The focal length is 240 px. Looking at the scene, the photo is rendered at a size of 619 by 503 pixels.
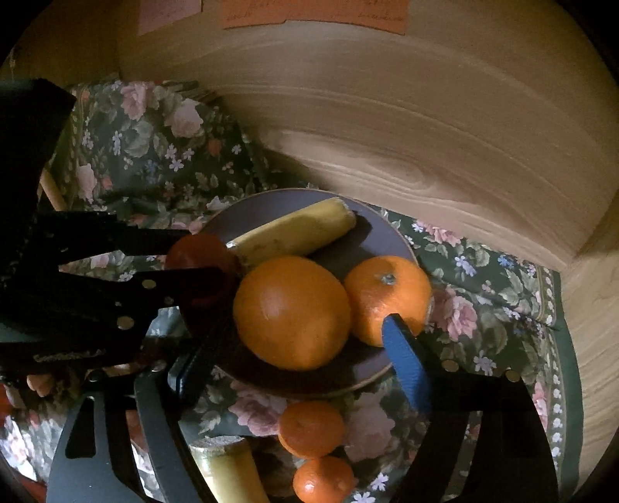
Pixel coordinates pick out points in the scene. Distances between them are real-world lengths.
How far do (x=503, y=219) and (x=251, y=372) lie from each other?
0.973ft

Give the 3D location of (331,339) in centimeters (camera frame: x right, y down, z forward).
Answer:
(1.4, 4.1, 11.2)

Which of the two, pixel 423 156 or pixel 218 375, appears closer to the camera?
pixel 218 375

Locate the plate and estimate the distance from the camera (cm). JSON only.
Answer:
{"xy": [381, 228], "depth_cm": 21.4}

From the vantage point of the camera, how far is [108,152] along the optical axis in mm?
189

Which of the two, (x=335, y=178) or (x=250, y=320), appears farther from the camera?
(x=335, y=178)

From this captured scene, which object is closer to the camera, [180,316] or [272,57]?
[180,316]

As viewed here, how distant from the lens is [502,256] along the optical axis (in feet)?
0.699

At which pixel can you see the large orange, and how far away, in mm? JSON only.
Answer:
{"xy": [292, 312], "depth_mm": 108}

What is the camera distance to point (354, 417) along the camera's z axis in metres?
0.126

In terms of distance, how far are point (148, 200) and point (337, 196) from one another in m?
0.216

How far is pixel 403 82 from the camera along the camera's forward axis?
0.538ft

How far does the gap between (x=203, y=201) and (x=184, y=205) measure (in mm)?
23

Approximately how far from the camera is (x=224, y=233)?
20.7cm

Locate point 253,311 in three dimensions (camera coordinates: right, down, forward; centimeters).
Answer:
(-2.4, 2.7, 11.2)

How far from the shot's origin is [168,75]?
23.6cm

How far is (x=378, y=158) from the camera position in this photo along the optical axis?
0.234 m

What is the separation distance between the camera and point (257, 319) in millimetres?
111
